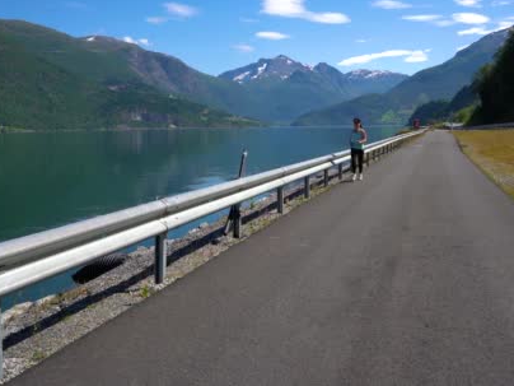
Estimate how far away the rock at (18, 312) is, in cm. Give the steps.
Edges: (1, 319), (31, 301)
Actual size ≈ 44.8 cm
Size in the image = √((31 − 1)² + (319 − 301)²) = 35 px
Focal length ≈ 570 px
Distance = focal length × actual size ÷ size in the image = 570 × 44.8 ÷ 35 = 729.6 cm
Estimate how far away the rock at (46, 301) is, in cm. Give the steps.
Edges: (33, 304), (59, 298)
Actual size ≈ 28.6 cm
Size in the image = √((59 − 33)² + (304 − 298)²) = 27 px
Distance = focal length × actual size ÷ size in the image = 570 × 28.6 ÷ 27 = 603.8 cm
